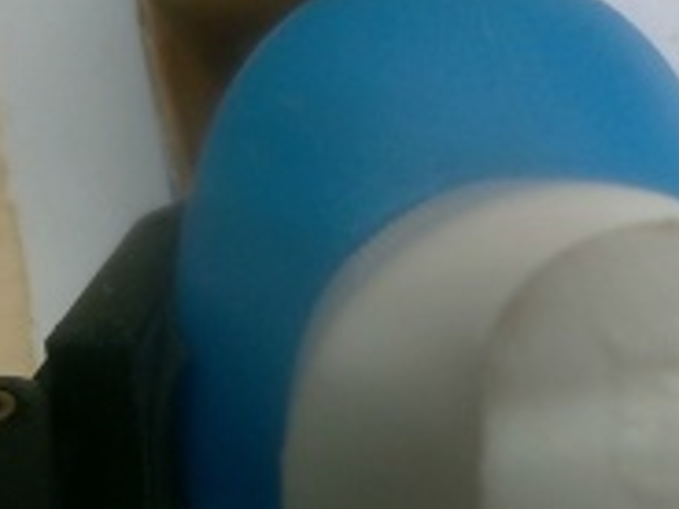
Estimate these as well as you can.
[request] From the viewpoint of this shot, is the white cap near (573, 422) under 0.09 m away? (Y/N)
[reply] Y
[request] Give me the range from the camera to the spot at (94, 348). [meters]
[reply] 0.076 m
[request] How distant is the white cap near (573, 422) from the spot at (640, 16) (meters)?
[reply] 0.382 m
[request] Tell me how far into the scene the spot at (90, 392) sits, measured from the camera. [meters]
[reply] 0.077 m
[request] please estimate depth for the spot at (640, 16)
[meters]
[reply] 0.388 m
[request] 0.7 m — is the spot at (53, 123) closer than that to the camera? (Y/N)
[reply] Y
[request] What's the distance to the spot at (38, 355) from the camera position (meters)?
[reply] 0.432 m
